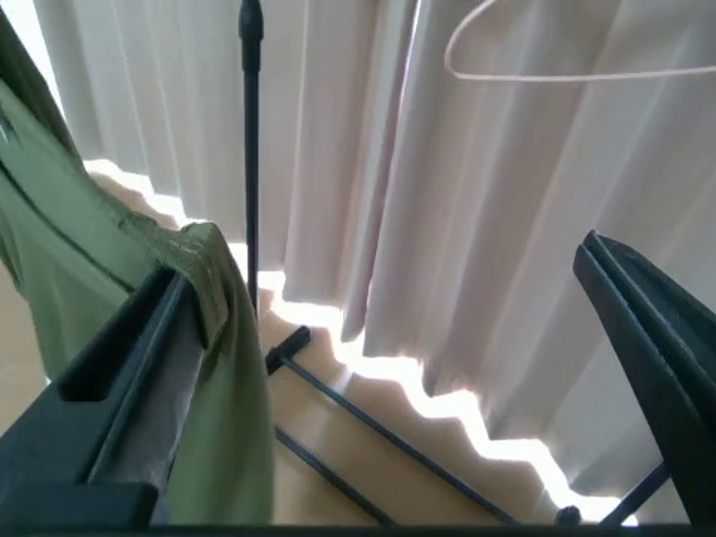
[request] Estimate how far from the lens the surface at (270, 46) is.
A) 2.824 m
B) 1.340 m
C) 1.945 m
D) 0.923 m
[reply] D
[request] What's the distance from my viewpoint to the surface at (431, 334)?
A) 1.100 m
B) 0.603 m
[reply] A
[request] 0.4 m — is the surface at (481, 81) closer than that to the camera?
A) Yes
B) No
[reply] B
